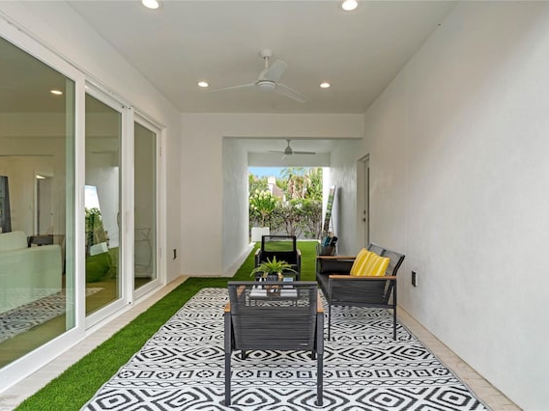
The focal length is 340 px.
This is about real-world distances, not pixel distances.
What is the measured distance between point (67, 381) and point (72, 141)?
192 centimetres

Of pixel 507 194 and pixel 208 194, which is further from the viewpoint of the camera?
pixel 208 194

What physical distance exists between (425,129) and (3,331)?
3.84 m

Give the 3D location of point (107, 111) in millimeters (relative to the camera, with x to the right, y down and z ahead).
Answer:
(-1794, -1016, 3771)

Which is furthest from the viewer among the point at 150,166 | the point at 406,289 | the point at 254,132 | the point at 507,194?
the point at 254,132

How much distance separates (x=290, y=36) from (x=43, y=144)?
7.72 ft

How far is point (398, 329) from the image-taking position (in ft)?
10.9

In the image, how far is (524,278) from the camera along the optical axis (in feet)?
6.39

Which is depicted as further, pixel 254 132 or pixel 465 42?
pixel 254 132

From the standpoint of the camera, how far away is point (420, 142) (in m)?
3.50

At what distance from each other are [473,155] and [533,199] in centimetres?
72

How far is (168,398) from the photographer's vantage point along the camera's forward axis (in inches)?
84.8

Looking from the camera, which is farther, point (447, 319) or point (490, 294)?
point (447, 319)

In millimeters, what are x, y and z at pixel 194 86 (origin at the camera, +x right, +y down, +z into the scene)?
(-1100, -1655, 4799)

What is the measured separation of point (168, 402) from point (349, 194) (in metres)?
6.14

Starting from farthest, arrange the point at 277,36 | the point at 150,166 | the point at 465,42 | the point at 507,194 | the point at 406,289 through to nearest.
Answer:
1. the point at 150,166
2. the point at 406,289
3. the point at 277,36
4. the point at 465,42
5. the point at 507,194

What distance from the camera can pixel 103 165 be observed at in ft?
12.1

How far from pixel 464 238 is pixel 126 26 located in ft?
11.5

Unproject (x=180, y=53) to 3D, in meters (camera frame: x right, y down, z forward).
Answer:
(-1.03, -1.66, 3.79)

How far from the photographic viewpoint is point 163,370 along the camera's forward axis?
253cm

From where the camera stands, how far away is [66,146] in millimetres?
3008

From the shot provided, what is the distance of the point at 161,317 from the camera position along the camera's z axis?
3.78 m

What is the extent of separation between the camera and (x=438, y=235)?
122 inches
